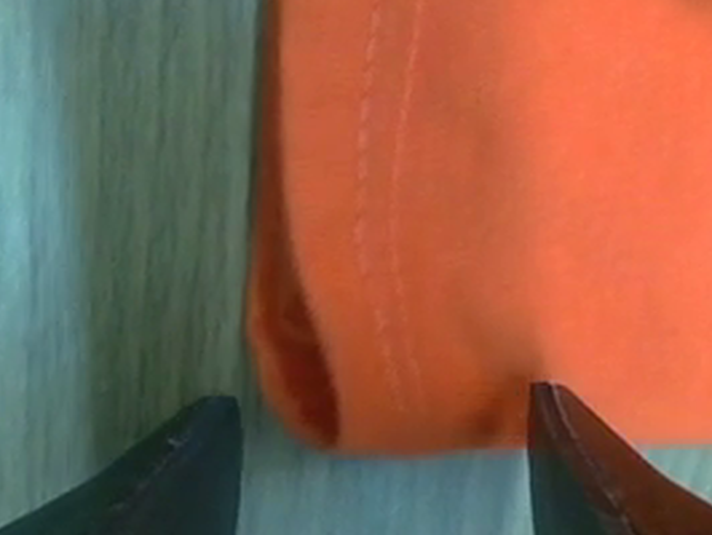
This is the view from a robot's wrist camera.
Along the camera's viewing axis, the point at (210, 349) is 15 cm out.
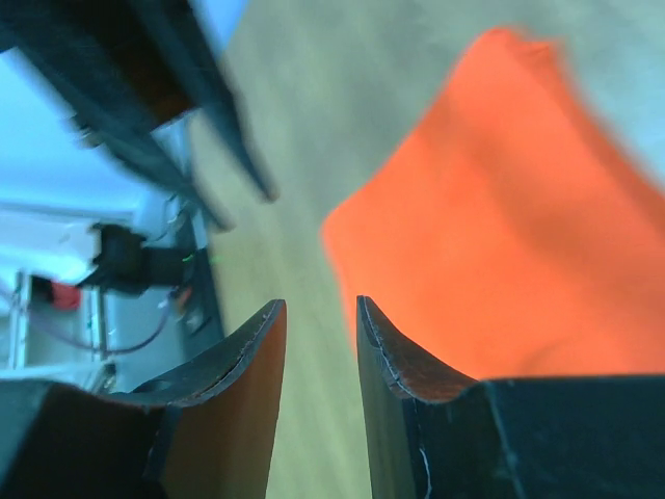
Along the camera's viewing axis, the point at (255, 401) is 9 cm out.
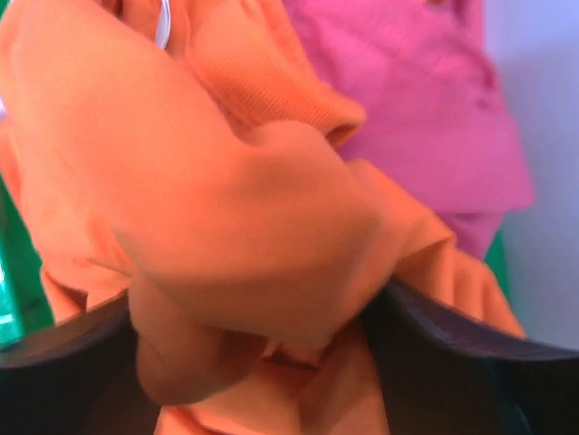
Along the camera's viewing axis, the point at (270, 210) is 8 cm out.
